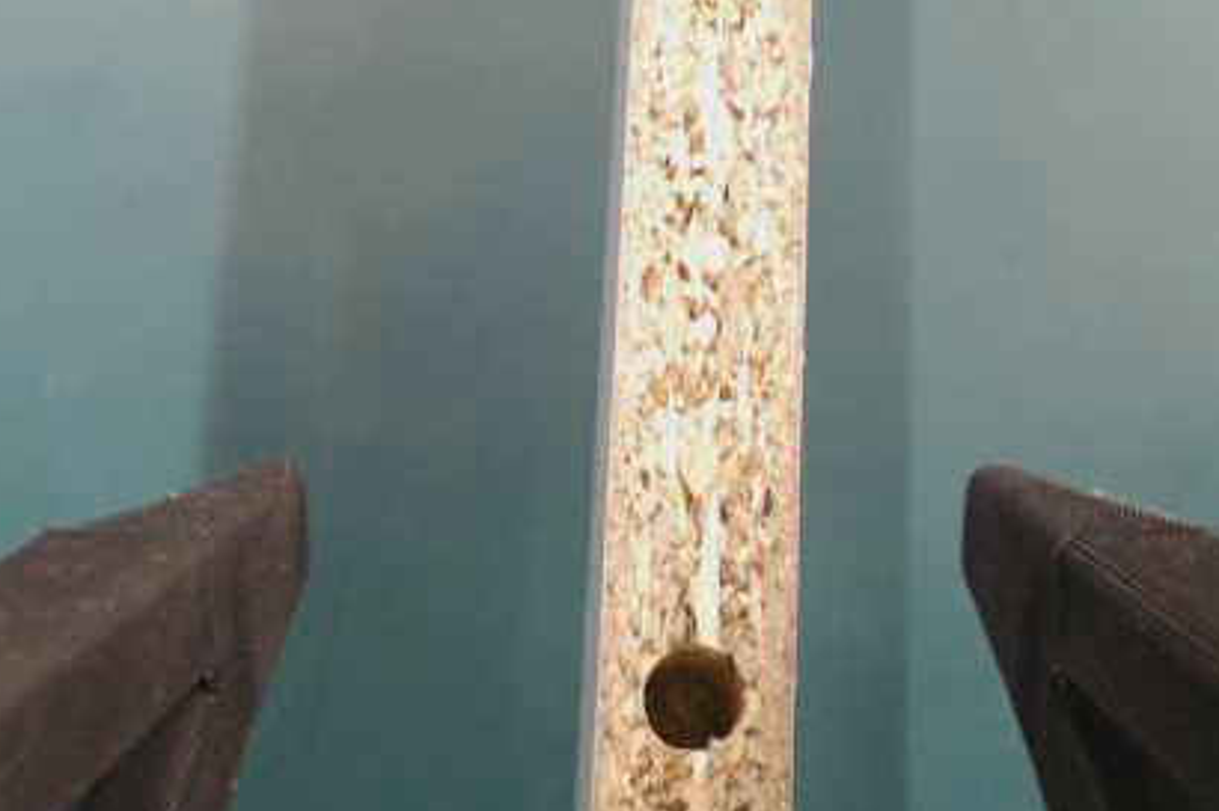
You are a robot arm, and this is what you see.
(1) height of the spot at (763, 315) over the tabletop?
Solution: It's 5.1 centimetres up.
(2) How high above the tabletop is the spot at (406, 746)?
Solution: Its height is 0.0 centimetres.
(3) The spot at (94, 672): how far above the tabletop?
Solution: It's 9.9 centimetres up.
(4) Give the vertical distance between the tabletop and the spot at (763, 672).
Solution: Its height is 5.0 centimetres.
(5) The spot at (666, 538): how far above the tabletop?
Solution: Its height is 5.1 centimetres.
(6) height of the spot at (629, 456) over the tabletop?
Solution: Its height is 5.1 centimetres.
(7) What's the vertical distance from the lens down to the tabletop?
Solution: The camera is at 18.7 centimetres.
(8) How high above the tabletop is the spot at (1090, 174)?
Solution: Its height is 0.0 centimetres.
